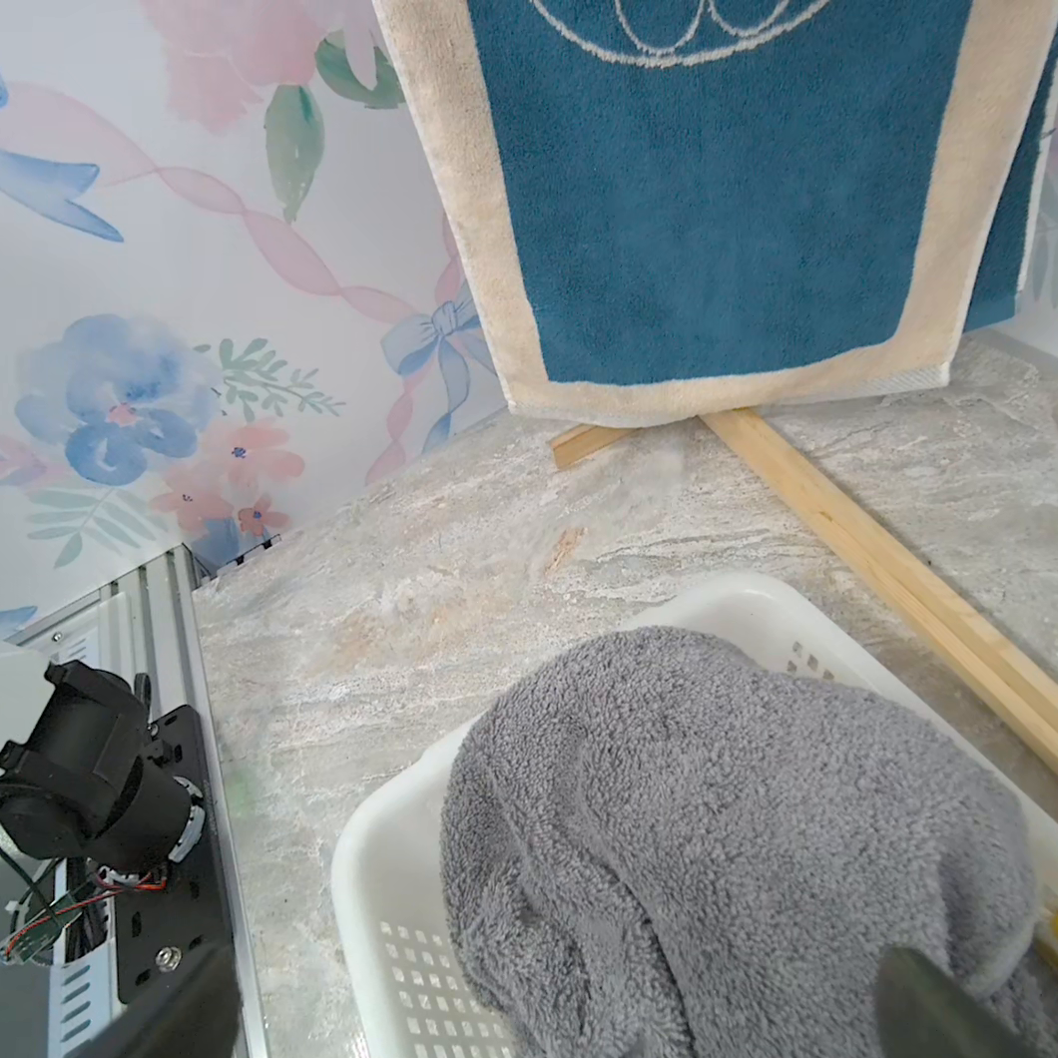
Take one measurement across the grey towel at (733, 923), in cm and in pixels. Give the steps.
Real size ≈ 19.4 cm
Edges: (491, 1006), (1026, 823)
Size in pixels = sqrt((1026 - 491)^2 + (1006 - 823)^2) = 565 px
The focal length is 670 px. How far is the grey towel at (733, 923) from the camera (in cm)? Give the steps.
Distance from the camera = focal length * real size / size in pixels = 670 * 19.4 / 565 = 23.0 cm
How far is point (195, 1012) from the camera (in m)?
0.079
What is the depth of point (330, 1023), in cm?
36.8
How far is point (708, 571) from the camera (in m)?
0.499
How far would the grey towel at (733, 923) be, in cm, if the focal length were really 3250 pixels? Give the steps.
Distance from the camera = focal length * real size / size in pixels = 3250 * 19.4 / 565 = 111.6 cm
